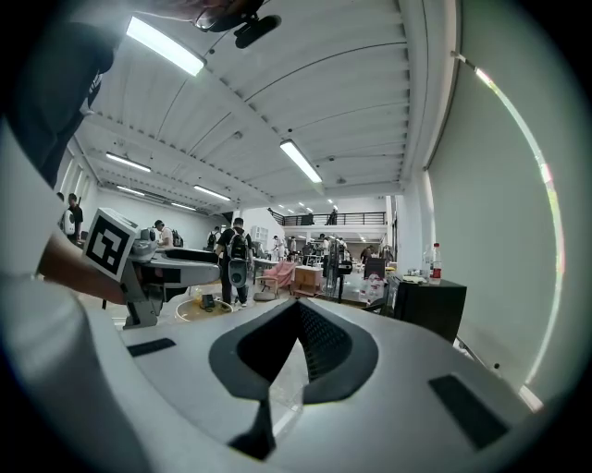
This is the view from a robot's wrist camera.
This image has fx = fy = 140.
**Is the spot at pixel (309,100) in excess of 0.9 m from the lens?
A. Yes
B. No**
A

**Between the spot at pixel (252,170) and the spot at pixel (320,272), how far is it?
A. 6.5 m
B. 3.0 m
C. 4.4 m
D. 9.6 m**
B

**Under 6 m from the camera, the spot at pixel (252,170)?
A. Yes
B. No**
A

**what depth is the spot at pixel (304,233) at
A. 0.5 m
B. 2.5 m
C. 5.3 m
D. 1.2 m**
C

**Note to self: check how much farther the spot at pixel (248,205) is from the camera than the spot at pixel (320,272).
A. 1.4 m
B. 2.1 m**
A

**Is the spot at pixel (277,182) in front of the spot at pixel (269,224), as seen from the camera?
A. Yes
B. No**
A

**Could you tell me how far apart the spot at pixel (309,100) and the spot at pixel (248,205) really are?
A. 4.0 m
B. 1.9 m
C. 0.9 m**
A

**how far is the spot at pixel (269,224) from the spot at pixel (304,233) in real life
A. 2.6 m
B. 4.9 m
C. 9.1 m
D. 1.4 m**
D

